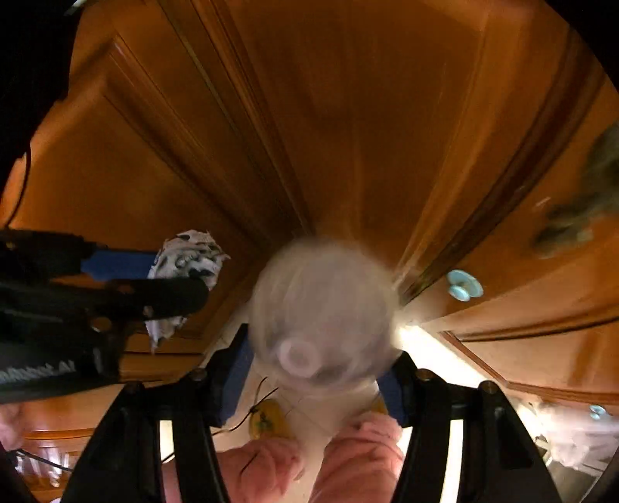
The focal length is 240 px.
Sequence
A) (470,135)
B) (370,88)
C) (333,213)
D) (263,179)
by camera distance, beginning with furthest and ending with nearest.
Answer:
(263,179) → (333,213) → (370,88) → (470,135)

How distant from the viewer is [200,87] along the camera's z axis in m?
0.192

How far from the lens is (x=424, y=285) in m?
0.272

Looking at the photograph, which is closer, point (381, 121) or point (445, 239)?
point (381, 121)

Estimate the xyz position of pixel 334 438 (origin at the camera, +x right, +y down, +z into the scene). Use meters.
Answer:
(0.056, 0.393, 0.434)

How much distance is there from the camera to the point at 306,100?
0.151 metres

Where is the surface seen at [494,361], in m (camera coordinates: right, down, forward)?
(0.348, 0.181, 0.320)

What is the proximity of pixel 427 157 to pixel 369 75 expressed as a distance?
0.059m

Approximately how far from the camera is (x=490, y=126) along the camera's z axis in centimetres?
6.9

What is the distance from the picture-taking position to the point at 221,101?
8.88 inches

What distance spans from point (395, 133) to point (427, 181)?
39mm

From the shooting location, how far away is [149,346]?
1.268 feet

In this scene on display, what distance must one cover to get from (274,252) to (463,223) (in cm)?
50.5

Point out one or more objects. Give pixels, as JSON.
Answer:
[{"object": "clear plastic bottle", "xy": [321, 310]}]

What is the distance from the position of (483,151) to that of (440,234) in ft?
0.319

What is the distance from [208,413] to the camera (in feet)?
0.220

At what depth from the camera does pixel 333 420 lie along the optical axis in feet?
1.669

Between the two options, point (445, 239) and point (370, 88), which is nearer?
point (370, 88)
